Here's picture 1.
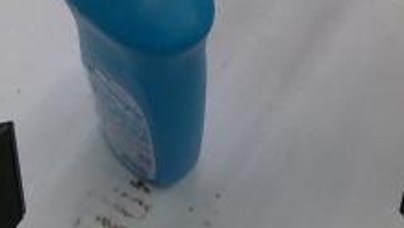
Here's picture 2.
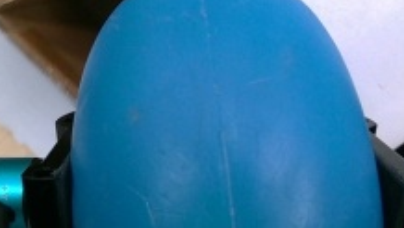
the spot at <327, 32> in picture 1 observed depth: 14.6 inches
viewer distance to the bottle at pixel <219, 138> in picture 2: 2.8 inches
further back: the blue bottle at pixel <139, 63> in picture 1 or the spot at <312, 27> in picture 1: the spot at <312, 27> in picture 1
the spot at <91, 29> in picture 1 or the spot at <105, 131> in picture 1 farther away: the spot at <105, 131> in picture 1
